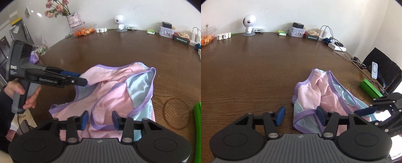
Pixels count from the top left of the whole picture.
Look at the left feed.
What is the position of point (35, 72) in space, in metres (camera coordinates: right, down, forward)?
(-0.126, -0.034, 0.145)

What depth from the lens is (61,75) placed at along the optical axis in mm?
182

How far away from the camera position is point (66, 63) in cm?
41.2

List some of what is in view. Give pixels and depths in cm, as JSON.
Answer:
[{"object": "flower vase", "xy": [73, 20], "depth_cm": 70.1}]

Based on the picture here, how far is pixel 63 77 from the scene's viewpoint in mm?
181

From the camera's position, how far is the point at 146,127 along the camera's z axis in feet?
0.227

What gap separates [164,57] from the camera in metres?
0.279

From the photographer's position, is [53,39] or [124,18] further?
[53,39]

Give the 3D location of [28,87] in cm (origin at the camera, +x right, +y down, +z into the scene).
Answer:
(-17.5, -0.7, 17.9)

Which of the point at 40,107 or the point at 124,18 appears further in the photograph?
the point at 124,18

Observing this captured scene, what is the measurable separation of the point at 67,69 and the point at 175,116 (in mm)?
396

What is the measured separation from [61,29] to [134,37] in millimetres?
1170

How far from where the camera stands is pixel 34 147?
0.131 ft

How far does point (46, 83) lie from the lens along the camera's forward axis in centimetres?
16.6

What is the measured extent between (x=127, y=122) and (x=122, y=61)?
27.2 cm

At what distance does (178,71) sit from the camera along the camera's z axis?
0.726 feet

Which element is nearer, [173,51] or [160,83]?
[160,83]

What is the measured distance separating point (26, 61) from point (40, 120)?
0.575 ft
